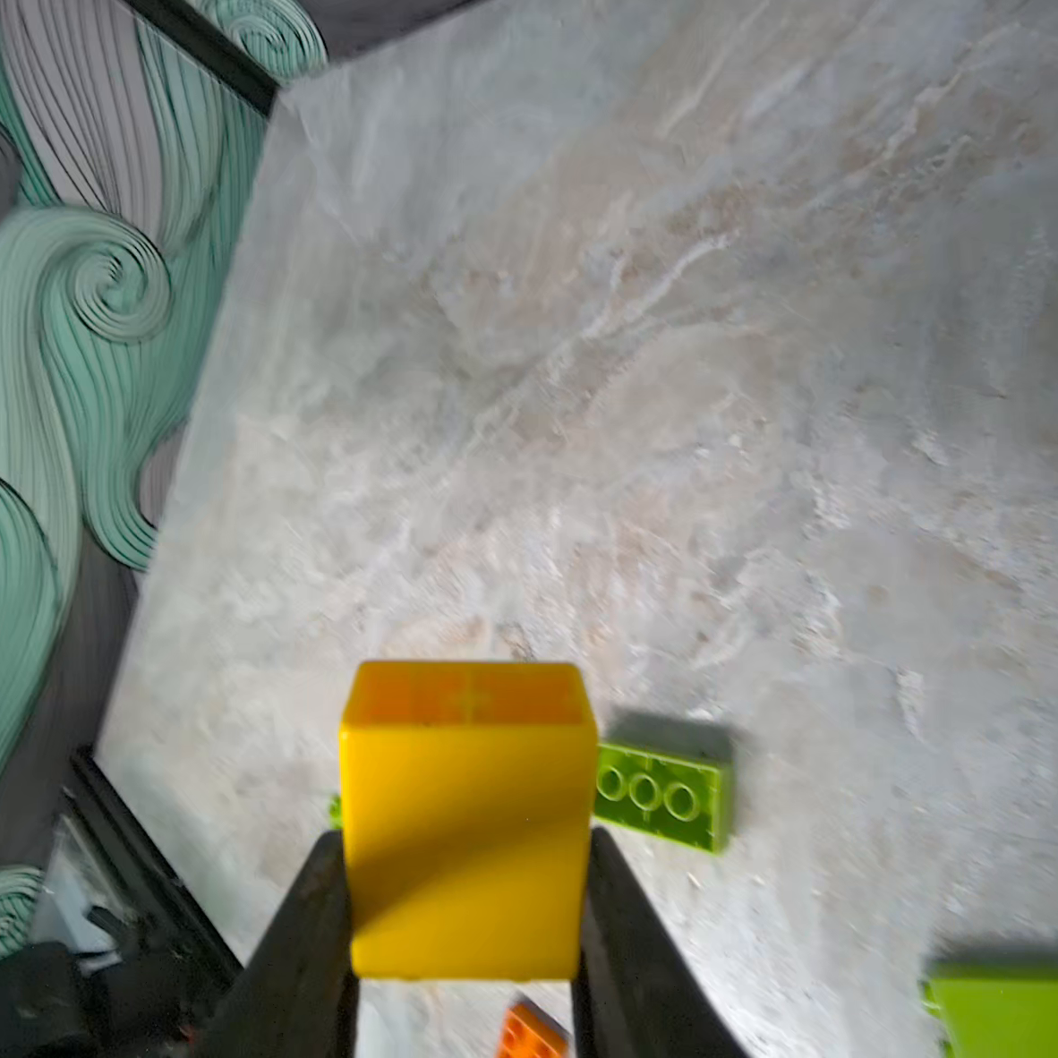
From the camera's view, would pushing the yellow lego brick seen at (470, 742) on its left side make it slide toward the lime green lego brick seen at (661, 795)?
yes
Turn this picture upside down. Is the lime green lego brick seen at (661, 795) then on the right or left of the yellow lego brick seen at (470, 742)?
left
